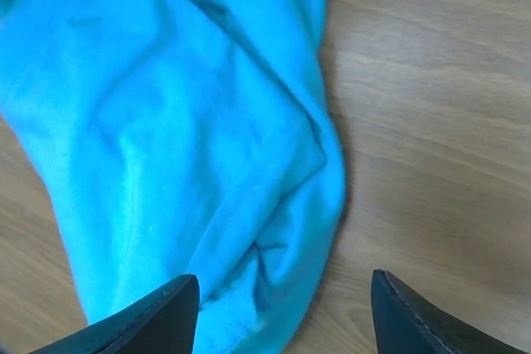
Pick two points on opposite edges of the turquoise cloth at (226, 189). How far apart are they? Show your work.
Physical size ≈ 13.8 cm
Opposite edges: (52, 203), (344, 180)
Size in the image = √((344 - 52)² + (203 - 180)²) = 293 px
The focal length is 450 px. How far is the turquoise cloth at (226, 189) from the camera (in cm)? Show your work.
Depth = focal length · physical size / size in the image = 450 · 13.8 / 293 = 21.2 cm
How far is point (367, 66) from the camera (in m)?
0.208
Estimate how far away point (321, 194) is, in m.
0.216
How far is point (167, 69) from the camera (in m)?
0.196
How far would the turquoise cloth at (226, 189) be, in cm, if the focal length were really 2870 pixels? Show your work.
Depth = focal length · physical size / size in the image = 2870 · 13.8 / 293 = 135.2 cm
